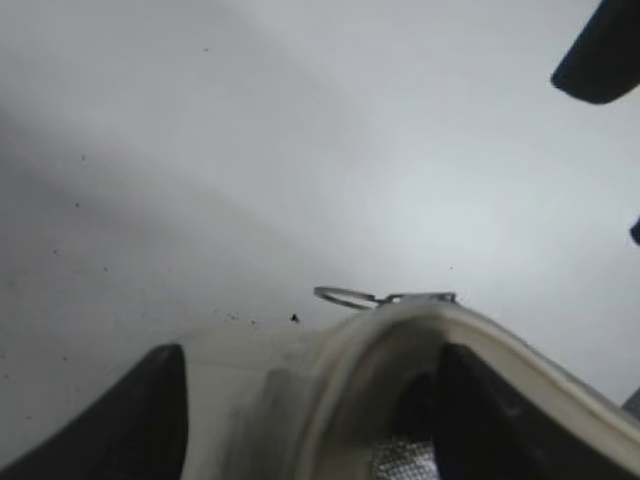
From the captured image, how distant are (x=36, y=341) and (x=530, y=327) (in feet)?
0.808

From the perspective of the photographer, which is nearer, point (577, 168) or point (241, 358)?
point (241, 358)

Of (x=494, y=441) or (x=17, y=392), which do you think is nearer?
(x=494, y=441)

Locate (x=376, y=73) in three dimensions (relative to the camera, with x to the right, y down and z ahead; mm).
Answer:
(29, -86, 307)

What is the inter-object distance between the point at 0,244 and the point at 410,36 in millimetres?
225

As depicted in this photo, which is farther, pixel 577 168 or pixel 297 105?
pixel 577 168

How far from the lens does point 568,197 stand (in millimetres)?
358

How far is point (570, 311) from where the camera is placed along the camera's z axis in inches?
13.63

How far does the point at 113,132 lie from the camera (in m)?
0.244

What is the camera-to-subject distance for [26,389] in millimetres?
218

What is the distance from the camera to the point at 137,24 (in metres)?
0.254

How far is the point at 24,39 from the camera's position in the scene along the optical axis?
0.233 m

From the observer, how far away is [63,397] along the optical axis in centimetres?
22.3

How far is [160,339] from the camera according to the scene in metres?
0.241

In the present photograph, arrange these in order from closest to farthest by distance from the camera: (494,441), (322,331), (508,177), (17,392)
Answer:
(494,441) < (17,392) < (322,331) < (508,177)

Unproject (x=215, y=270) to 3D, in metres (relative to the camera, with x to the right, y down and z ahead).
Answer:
(-0.045, 0.013, 0.255)

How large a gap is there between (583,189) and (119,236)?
0.891 ft

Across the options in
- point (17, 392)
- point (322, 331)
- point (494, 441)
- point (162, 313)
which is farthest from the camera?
point (322, 331)

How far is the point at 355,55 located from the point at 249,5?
59mm

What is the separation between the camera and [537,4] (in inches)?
14.47

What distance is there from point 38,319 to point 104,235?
4.0 centimetres

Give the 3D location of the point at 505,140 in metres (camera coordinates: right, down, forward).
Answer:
(0.104, -0.056, 0.341)

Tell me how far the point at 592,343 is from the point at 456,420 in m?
0.280
